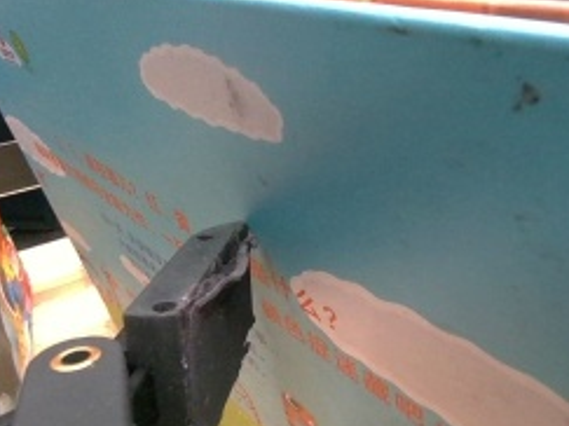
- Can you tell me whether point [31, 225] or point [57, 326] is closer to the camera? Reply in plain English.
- Looks like point [57, 326].
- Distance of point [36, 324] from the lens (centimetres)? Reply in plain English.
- 42.4 centimeters from the camera.
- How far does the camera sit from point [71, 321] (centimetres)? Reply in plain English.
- Point [71, 321] sits about 42.0 centimeters away.
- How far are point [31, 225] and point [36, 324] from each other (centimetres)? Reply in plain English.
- roughly 151.3 centimeters
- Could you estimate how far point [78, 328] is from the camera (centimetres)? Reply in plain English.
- The camera is 41.1 centimeters from point [78, 328].
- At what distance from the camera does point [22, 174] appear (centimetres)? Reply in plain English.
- Roughly 43.3 centimeters.
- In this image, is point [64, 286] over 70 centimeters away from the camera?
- nope
